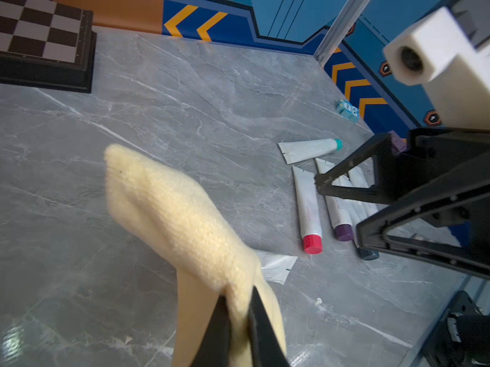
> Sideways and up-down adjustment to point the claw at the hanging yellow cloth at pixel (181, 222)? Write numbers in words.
Left by twenty-five millimetres, then up by thirty-three millimetres
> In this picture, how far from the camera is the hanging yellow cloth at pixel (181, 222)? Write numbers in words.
Eighty-eight millimetres
